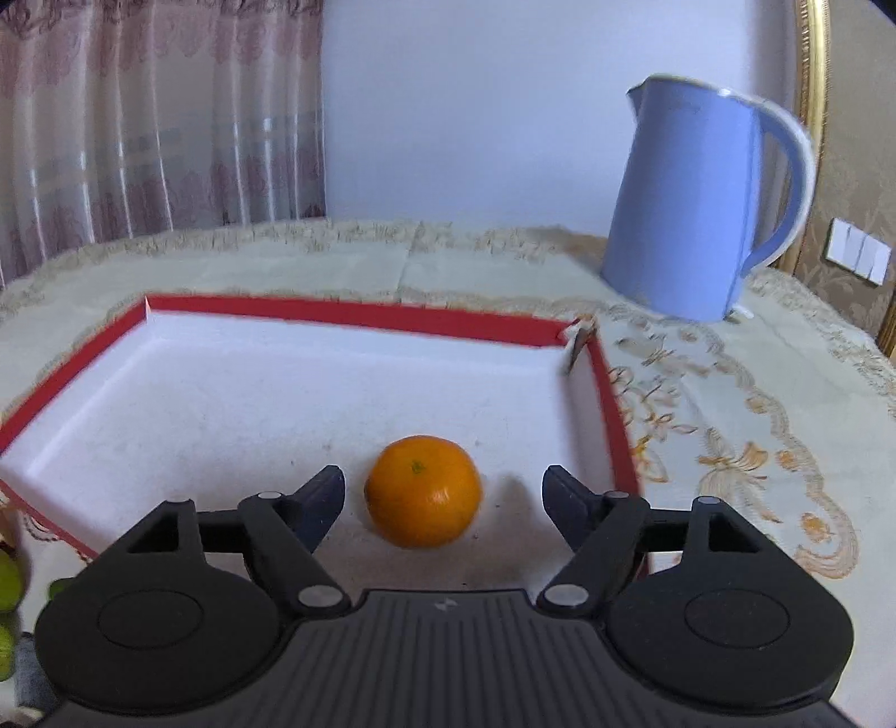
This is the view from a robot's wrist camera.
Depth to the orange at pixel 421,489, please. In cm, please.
13.8 cm

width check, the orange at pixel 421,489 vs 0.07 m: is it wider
no

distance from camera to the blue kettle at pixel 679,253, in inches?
12.6 in

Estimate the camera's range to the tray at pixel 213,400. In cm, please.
20.9 cm

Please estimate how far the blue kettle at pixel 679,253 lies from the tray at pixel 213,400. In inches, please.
14.8 in

